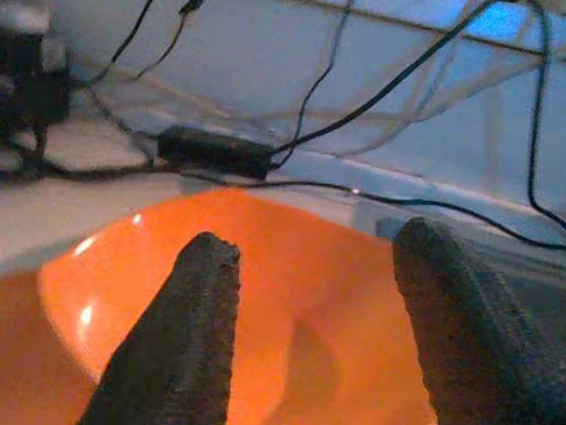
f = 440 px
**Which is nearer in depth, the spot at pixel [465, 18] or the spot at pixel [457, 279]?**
The spot at pixel [457, 279]

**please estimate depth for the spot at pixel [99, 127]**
0.557 m

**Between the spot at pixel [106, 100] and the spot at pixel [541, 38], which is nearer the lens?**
The spot at pixel [541, 38]

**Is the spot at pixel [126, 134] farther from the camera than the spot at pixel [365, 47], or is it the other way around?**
The spot at pixel [126, 134]

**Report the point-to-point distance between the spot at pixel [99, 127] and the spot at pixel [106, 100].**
0.040 m

